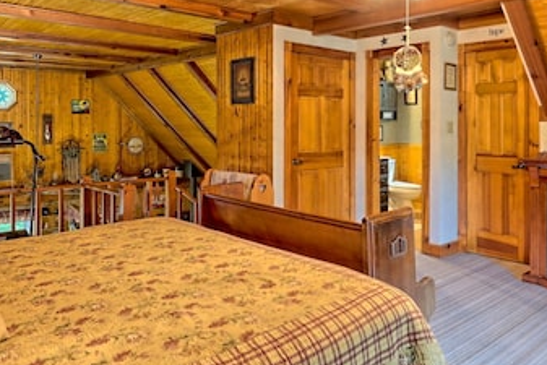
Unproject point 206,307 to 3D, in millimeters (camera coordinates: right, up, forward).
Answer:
(-229, -428, 1708)

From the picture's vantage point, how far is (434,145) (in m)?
4.99

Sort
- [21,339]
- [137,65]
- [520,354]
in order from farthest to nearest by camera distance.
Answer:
[137,65] > [520,354] > [21,339]

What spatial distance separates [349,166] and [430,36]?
5.86 ft

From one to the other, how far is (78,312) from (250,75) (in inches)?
145

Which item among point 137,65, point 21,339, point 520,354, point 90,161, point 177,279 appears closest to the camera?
point 21,339

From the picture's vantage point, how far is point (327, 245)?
253 cm

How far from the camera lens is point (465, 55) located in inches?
199

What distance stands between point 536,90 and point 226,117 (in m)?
3.28

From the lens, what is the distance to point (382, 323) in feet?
5.69

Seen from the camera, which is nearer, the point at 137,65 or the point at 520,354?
the point at 520,354

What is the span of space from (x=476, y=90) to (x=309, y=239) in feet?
11.5

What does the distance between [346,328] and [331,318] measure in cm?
6

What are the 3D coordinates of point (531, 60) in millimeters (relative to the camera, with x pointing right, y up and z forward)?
(2434, 1150, 4162)

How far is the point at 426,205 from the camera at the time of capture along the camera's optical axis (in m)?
5.20

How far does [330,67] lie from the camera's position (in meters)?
5.36

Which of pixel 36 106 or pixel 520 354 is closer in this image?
pixel 520 354

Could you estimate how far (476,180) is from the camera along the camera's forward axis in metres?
5.23

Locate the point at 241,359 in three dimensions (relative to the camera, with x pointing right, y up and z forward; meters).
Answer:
(-0.09, -0.49, 1.39)

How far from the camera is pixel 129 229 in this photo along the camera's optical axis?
293 cm

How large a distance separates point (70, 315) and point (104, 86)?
8.34 m

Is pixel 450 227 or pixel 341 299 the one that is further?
pixel 450 227

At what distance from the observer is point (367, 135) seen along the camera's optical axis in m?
5.72
